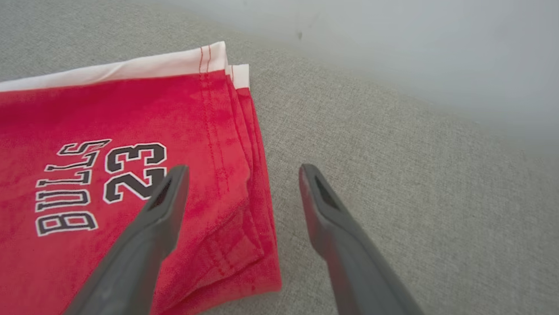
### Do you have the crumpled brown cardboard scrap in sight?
no

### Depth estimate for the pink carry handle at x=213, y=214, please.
I can't tell, because I don't see any pink carry handle.

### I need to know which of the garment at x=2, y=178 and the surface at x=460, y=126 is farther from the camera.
the surface at x=460, y=126

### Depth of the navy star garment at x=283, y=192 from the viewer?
I don't see the navy star garment anywhere in the frame.

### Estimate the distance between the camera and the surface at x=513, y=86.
roughly 0.307 m

